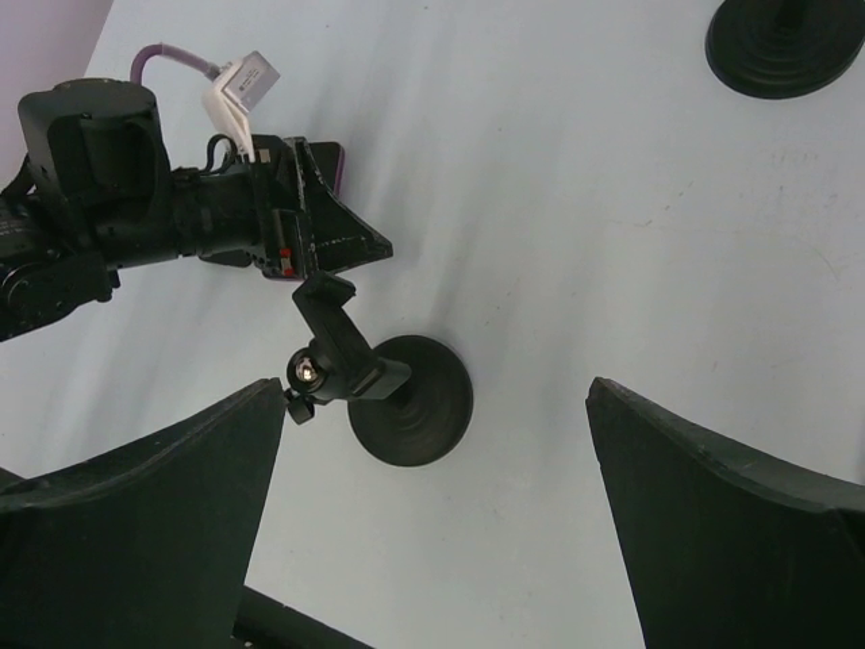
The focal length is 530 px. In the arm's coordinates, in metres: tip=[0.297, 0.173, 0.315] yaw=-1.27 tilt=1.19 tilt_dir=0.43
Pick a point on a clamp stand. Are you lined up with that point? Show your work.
Clamp stand: pixel (415, 398)
Going straight down, the gripper lands at: (554, 446)
Error right in the image ≈ -0.113 m
Error up in the image ≈ 0.042 m
Image right, in the arm's axes = (cos(yaw), sin(yaw)) = (cos(-1.27), sin(-1.27)) = (0.296, -0.955)
Image up, in the arm's axes = (-sin(yaw), cos(yaw)) = (0.955, 0.296)
Move = error right * image right + error up * image up = -0.113 * (0.296, -0.955) + 0.042 * (0.955, 0.296) = (0.007, 0.120) m
New position = tip + move = (0.297, 0.173) + (0.007, 0.120) = (0.304, 0.293) m
Distance to move = sqrt(0.007^2 + 0.120^2) = 0.120 m
Lined up (within 0.02 m)? 0.120 >= 0.02, so no
